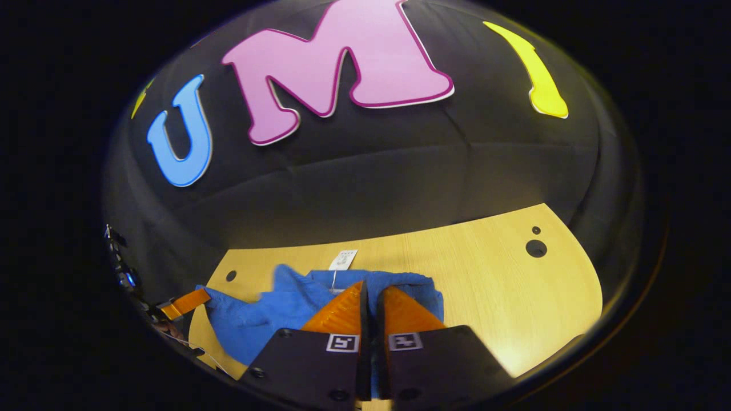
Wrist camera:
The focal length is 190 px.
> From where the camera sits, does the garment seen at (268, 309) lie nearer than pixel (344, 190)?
Yes
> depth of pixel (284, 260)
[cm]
About 47.9 cm
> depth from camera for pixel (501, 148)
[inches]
About 10.1 in
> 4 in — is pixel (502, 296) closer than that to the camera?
No
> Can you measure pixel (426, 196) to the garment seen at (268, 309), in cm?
About 36.5 cm
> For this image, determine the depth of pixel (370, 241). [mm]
About 463 mm
